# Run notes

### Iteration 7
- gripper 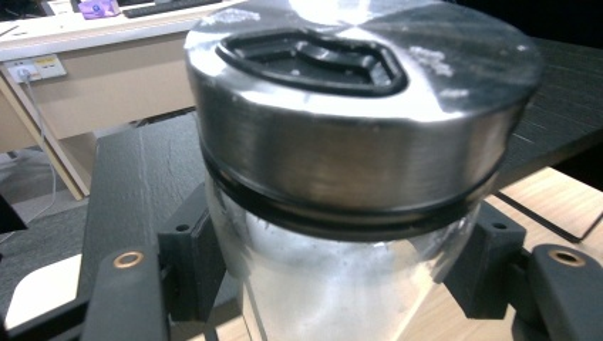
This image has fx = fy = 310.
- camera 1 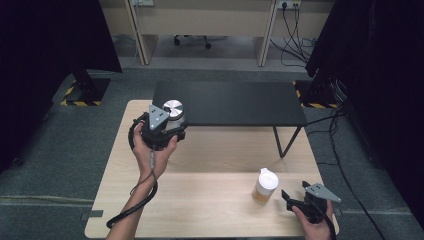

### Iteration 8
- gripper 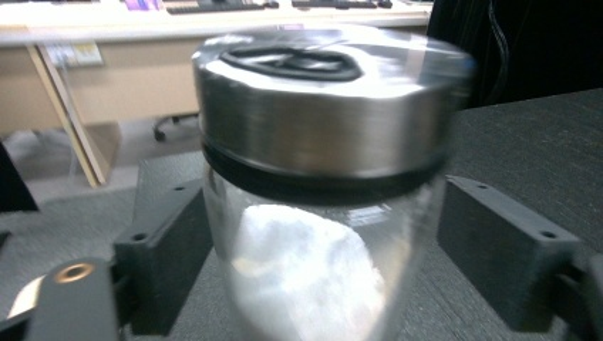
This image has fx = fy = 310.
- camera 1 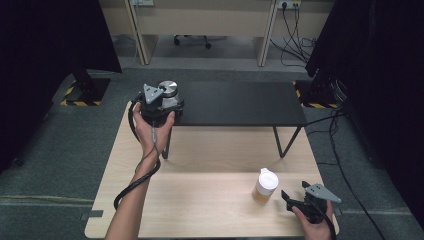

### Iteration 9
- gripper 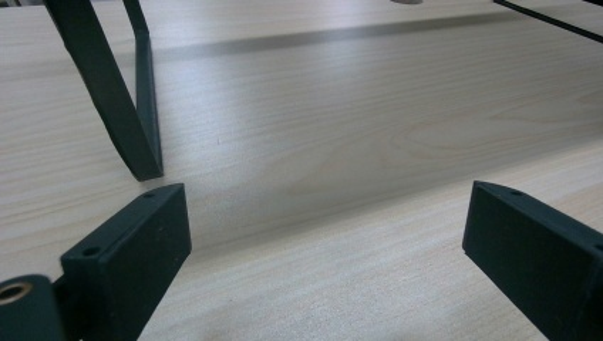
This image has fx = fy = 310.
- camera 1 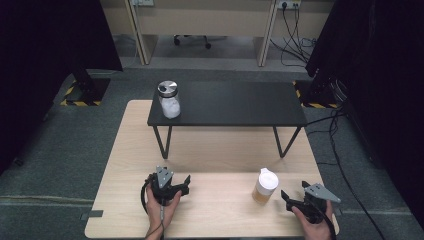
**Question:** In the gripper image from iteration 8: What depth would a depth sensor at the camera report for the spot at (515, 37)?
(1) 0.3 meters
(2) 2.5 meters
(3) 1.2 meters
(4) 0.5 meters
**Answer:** 3

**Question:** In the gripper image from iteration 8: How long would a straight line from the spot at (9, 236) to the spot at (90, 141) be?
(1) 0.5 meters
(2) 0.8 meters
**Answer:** 1

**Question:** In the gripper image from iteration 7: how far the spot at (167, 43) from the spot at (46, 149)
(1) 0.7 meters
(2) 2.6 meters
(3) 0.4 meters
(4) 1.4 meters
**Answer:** 1

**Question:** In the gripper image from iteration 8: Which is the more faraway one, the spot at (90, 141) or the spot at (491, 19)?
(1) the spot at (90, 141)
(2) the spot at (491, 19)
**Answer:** 1

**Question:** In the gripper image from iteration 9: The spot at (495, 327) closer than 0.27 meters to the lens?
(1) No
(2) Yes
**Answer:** 2

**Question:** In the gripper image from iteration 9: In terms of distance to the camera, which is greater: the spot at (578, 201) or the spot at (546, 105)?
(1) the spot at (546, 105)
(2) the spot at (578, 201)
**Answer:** 1

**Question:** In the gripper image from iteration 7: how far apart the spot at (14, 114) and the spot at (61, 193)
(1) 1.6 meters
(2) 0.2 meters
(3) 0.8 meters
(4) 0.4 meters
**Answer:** 4

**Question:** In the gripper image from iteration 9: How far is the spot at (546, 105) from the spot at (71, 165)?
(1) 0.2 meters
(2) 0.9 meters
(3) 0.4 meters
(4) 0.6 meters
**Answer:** 3

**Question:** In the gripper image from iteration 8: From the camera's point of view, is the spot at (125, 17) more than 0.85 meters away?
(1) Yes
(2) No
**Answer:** 1

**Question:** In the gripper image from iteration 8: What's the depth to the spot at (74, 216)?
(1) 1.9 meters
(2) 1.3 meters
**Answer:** 2

